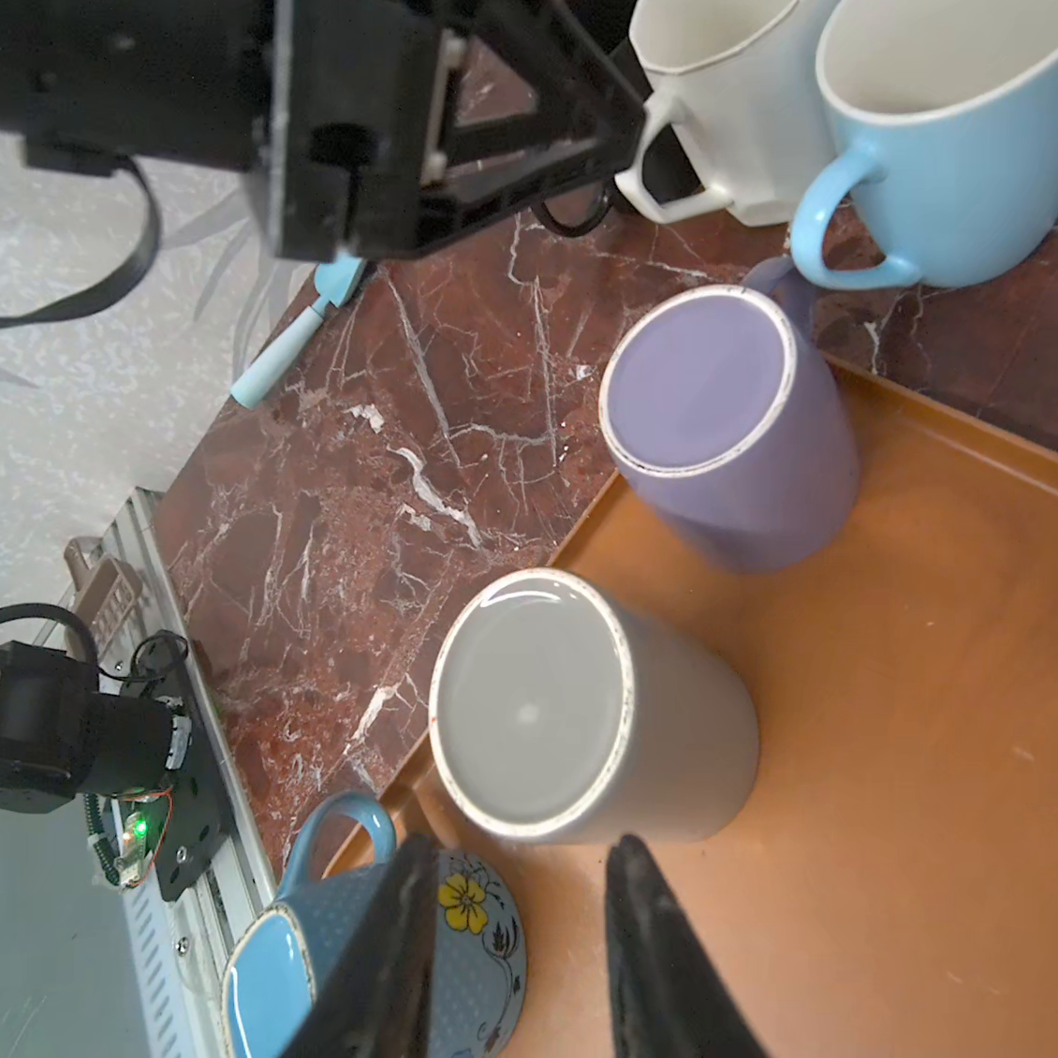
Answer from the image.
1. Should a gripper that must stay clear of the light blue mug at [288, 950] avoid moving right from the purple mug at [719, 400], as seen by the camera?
no
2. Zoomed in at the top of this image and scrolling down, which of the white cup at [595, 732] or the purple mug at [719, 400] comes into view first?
the purple mug
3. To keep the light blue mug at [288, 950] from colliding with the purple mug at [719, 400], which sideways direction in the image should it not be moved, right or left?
right
